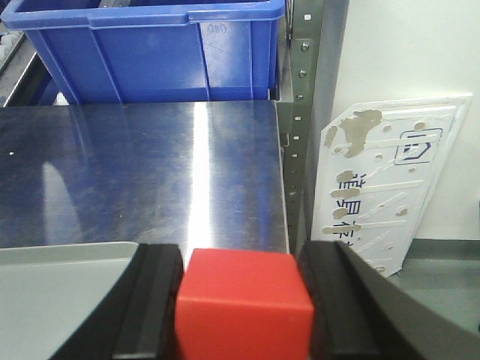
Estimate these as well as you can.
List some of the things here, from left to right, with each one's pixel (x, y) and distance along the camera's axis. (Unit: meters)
- light gray tray: [46, 292], 0.340 m
- blue plastic bin: [149, 50], 0.507 m
- white panel: [382, 163], 0.909 m
- white panel: [393, 49], 0.742 m

